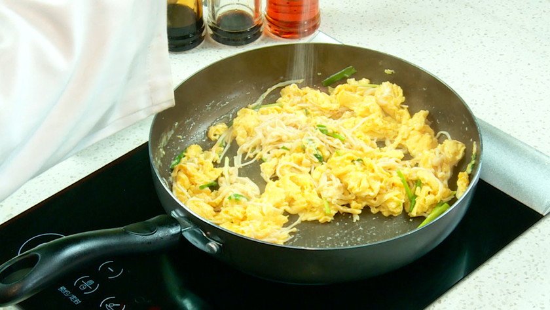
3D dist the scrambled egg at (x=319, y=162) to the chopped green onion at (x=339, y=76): 9 centimeters.
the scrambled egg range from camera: 62 centimeters.
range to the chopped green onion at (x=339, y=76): 68 centimeters.
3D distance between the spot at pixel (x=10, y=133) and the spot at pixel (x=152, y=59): 10 centimeters.
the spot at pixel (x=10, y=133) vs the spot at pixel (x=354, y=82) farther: The spot at pixel (x=354, y=82).
